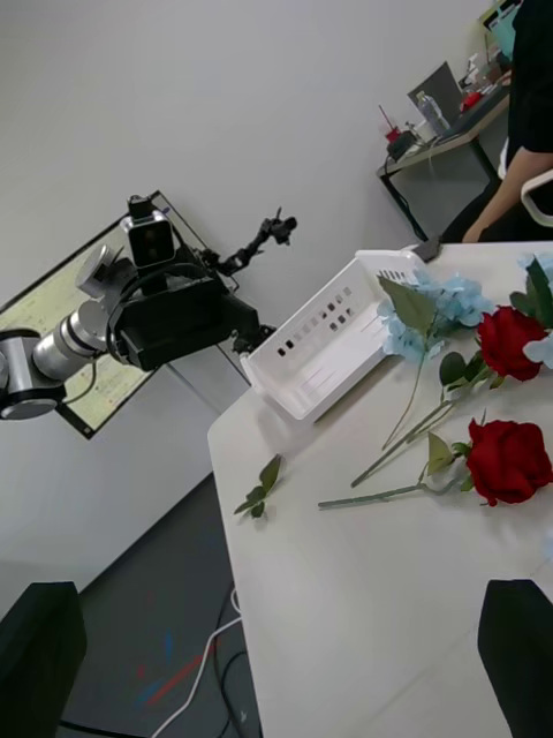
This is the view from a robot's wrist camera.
Input: Tell me the distance from the viewpoint to the point at (115,275).
Output: 0.54 meters
Input: Say which is more distant from the camera: the point at (141,521) or the point at (257,587).
Output: the point at (141,521)
Input: Along the viewing direction, how far away is the point at (201,42)?
Output: 2.14 meters
